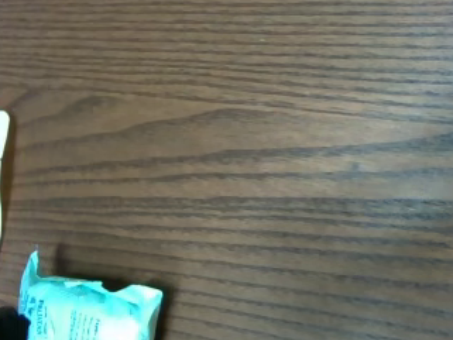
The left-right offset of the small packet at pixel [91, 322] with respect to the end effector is 8.0cm to the left.
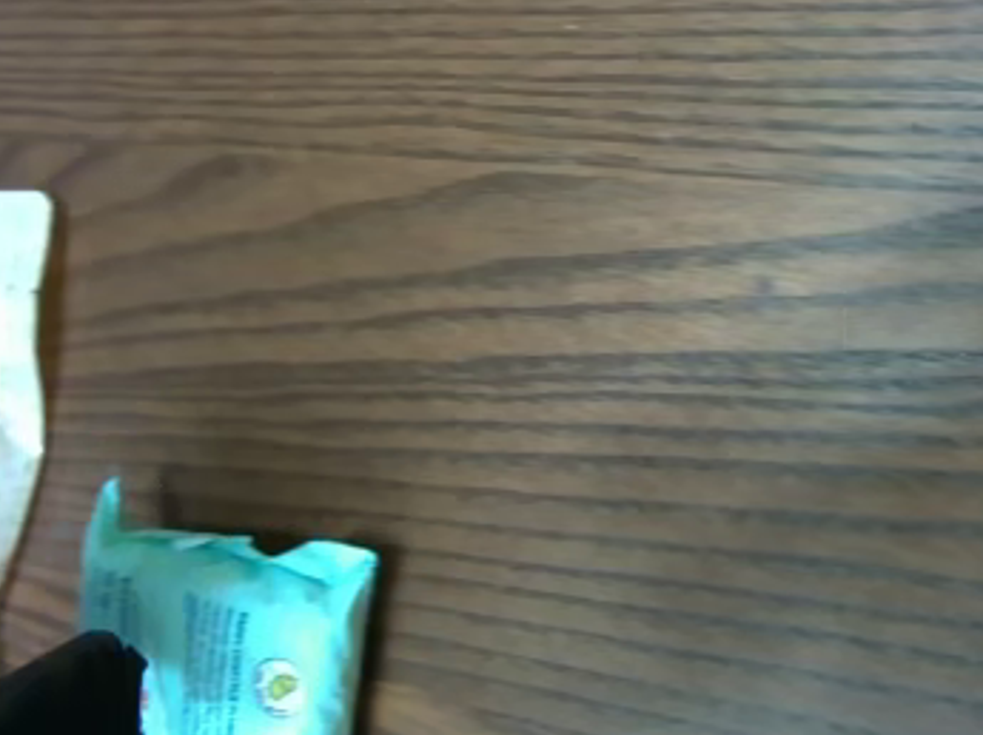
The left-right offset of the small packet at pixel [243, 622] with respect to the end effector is 8.3cm to the left.
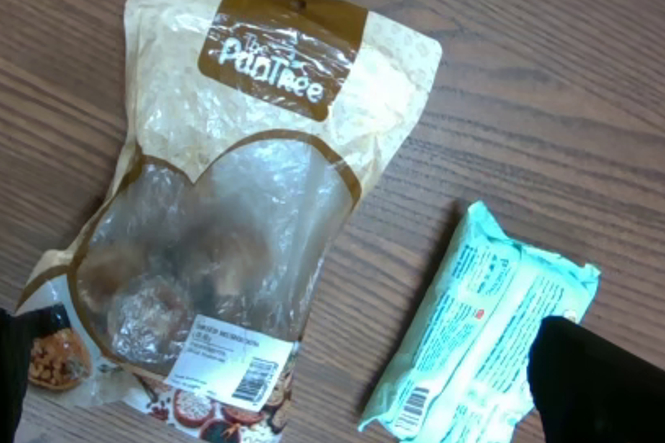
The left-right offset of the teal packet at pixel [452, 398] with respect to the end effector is 8.9cm to the right.
